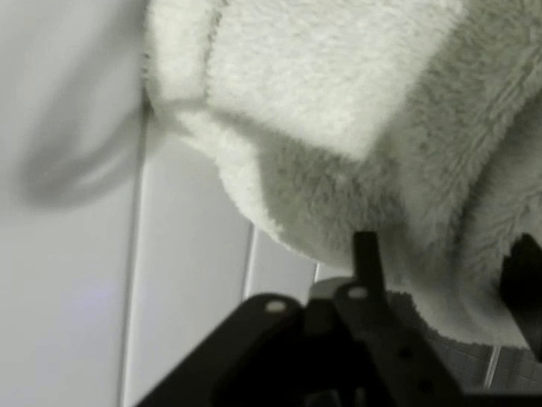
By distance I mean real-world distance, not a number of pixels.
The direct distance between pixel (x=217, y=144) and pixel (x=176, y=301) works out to 8.8 centimeters.
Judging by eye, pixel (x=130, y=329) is 22.2 centimeters from the camera.
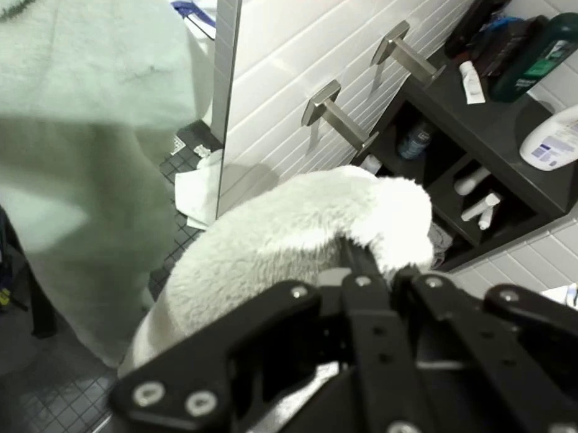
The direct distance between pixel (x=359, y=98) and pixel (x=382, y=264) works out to 65.2 centimeters.
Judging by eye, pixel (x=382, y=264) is 14.8 centimeters from the camera.
